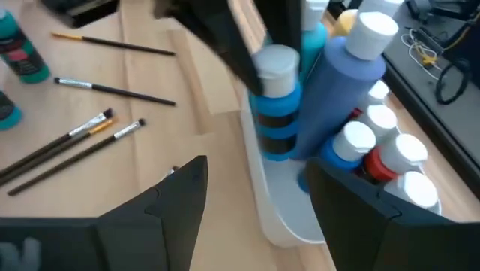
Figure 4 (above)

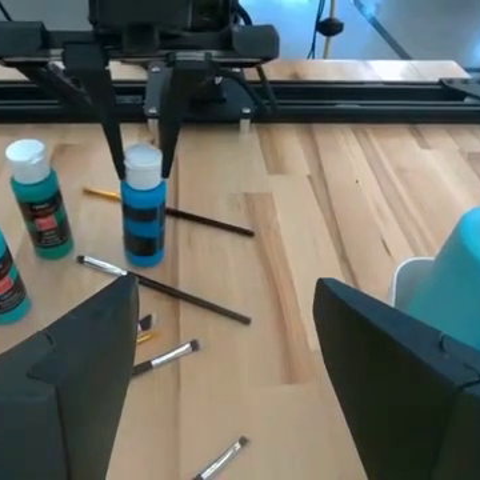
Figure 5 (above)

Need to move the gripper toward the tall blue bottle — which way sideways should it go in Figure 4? Right
